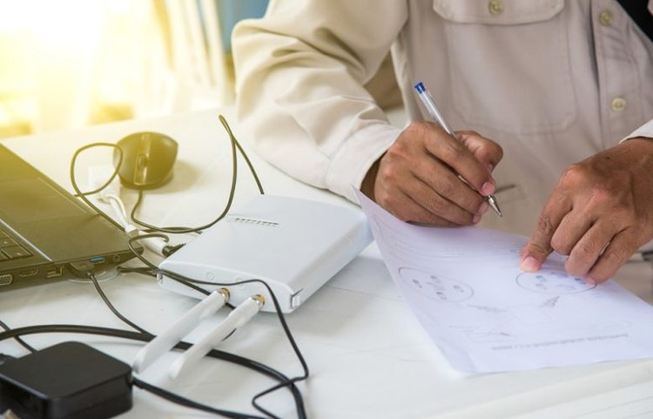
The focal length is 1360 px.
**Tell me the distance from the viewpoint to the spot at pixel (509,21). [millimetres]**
1476

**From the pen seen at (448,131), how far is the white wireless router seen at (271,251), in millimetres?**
231

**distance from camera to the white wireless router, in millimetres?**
1119

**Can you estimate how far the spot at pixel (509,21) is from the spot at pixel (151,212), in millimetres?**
462

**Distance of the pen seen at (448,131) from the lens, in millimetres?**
1250

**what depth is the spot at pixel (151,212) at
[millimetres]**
1281

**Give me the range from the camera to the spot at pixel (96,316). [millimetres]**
1089

